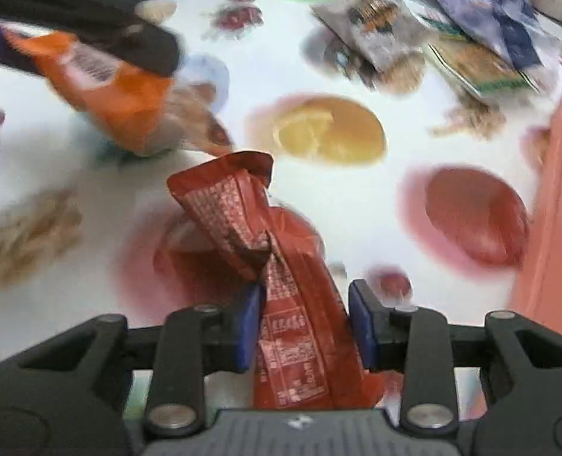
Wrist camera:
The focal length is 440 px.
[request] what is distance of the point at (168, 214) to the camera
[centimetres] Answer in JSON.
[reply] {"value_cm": 22.7}
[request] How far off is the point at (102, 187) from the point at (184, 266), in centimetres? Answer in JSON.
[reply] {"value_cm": 6.7}
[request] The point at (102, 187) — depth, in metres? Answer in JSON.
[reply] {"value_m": 0.228}
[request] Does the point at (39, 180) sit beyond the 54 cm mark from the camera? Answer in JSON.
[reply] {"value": false}
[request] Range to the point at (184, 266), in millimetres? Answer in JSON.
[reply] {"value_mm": 212}
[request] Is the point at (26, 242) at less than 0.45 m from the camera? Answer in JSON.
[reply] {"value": true}
